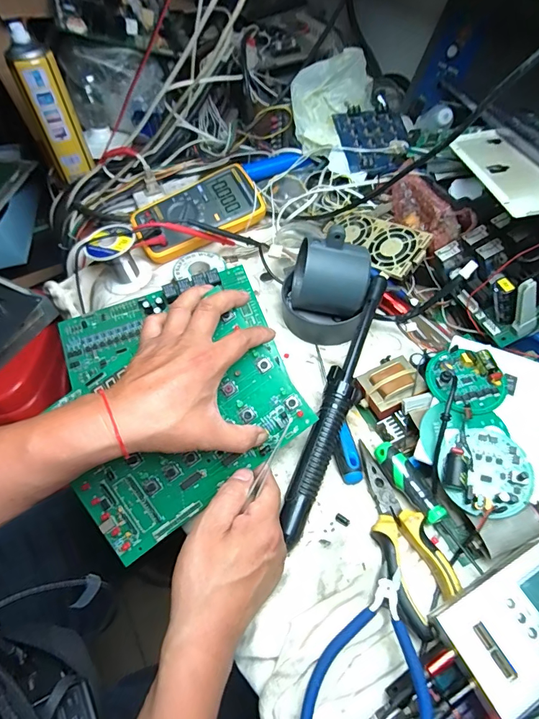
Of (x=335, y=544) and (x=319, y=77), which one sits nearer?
(x=335, y=544)

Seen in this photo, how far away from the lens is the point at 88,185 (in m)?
0.656

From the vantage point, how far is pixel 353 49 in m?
0.631

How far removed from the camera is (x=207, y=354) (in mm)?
326

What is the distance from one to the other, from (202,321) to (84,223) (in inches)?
16.25

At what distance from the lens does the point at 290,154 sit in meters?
0.620

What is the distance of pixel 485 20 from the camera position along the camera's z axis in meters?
0.523

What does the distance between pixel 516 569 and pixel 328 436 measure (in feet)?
0.562

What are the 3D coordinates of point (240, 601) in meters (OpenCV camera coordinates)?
(-0.020, 0.167, 0.279)

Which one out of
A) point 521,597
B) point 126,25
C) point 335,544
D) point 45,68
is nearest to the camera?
point 521,597

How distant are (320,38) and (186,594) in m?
0.765

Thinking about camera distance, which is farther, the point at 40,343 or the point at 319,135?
the point at 40,343

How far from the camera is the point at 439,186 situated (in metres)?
0.476

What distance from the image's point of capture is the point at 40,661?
351 millimetres

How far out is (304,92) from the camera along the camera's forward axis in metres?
0.610

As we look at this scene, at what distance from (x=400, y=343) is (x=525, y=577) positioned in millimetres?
252

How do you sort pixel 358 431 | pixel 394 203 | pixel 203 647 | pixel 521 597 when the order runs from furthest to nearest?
pixel 394 203
pixel 358 431
pixel 521 597
pixel 203 647

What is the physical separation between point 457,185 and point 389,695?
19.00 inches

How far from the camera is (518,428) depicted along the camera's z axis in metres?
0.363

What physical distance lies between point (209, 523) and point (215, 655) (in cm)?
8.1

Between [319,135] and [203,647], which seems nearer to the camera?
[203,647]

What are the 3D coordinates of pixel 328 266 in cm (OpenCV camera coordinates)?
(6.3, -9.9, 43.1)

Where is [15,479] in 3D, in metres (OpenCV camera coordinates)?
(-0.170, 0.080, 0.271)
